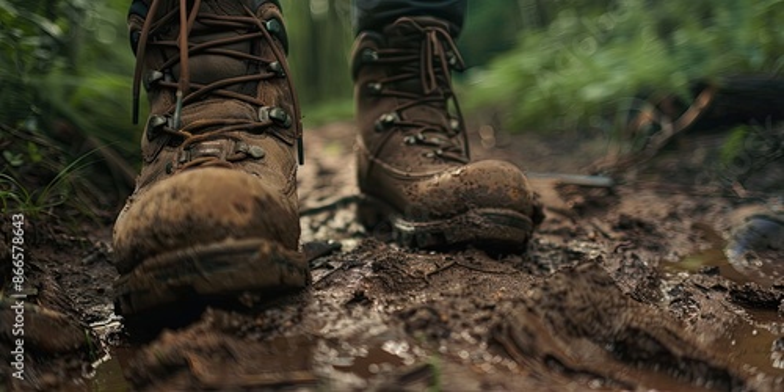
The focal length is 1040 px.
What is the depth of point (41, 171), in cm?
84.6
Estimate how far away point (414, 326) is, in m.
0.607
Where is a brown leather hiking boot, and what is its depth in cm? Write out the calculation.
Location: (428, 148)
Edges: (372, 32), (479, 245)
Apparent size = sqrt((479 - 372)^2 + (245 - 32)^2) = 238 px
Real size ≈ 19.8 cm
Distance from the camera = focal length * real size / apparent size = 1040 * 19.8 / 238 = 86.5 cm
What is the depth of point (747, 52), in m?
1.115
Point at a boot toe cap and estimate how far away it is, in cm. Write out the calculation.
Location: (203, 214)
Edges: (115, 226), (295, 201)
Apparent size = sqrt((295 - 115)^2 + (226 - 201)^2) = 182 px
Real size ≈ 10.8 cm
Distance from the camera = focal length * real size / apparent size = 1040 * 10.8 / 182 = 61.7 cm
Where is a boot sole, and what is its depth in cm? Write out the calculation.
Location: (210, 275)
Edges: (115, 289), (306, 261)
Apparent size = sqrt((306 - 115)^2 + (289 - 261)^2) = 193 px
Real size ≈ 11.3 cm
Distance from the camera = focal length * real size / apparent size = 1040 * 11.3 / 193 = 60.9 cm
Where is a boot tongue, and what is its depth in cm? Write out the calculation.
Location: (424, 69)
Edges: (411, 19), (433, 124)
Apparent size = sqrt((433 - 411)^2 + (124 - 19)^2) = 107 px
Real size ≈ 9.0 cm
Distance from the camera = focal length * real size / apparent size = 1040 * 9.0 / 107 = 87.5 cm
